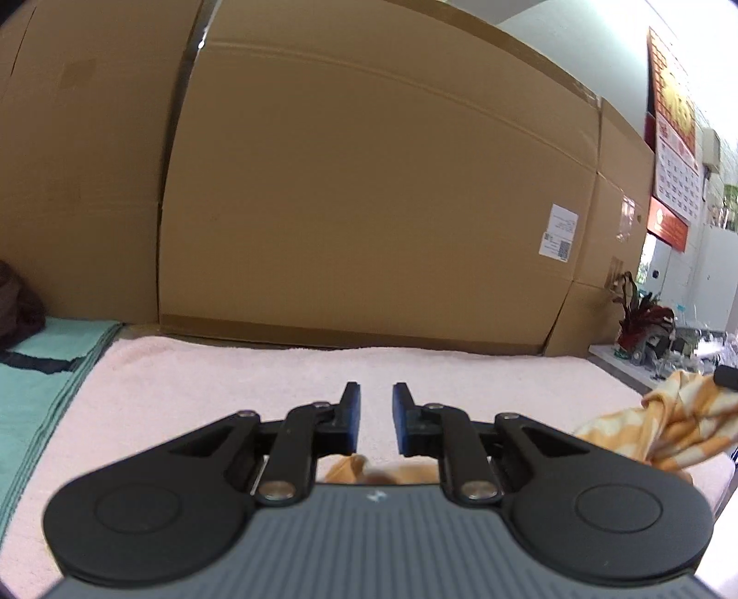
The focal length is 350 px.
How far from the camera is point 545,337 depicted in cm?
61.2

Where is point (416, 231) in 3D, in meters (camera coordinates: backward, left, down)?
(-0.452, -0.050, -0.098)

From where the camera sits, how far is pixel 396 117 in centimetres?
39.0

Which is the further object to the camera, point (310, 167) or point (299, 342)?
point (299, 342)

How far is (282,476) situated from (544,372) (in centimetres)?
54.6

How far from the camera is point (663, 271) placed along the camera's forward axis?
784 millimetres

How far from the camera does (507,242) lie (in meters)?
0.500

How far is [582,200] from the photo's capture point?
521 mm

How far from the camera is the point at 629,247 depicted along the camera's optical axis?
641 mm

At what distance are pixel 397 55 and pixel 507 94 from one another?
0.177 metres

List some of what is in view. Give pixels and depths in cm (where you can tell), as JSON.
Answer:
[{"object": "red-leaved plant", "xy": [641, 318], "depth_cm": 59.4}, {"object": "teal sheet", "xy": [37, 369]}, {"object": "orange-and-cream checked cloth", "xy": [669, 424]}, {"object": "pink bed", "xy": [231, 378], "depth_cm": 33.5}]

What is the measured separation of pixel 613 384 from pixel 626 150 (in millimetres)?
484

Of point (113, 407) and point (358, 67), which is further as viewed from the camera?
point (358, 67)

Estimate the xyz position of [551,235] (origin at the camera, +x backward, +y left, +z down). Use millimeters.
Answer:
(-521, -289, -117)

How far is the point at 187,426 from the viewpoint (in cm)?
24.7

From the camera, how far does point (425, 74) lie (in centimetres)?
37.9

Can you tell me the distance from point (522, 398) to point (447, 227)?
0.830 ft

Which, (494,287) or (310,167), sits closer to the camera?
(310,167)
